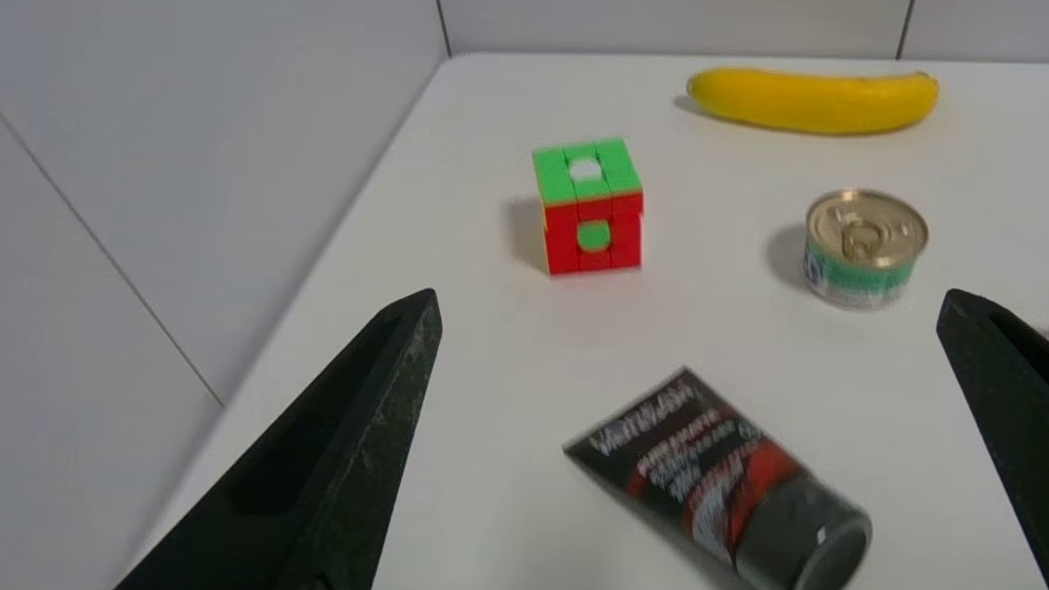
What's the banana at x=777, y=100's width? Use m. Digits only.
0.04
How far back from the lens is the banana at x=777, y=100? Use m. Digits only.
0.50
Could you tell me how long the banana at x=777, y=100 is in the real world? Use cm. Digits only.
17
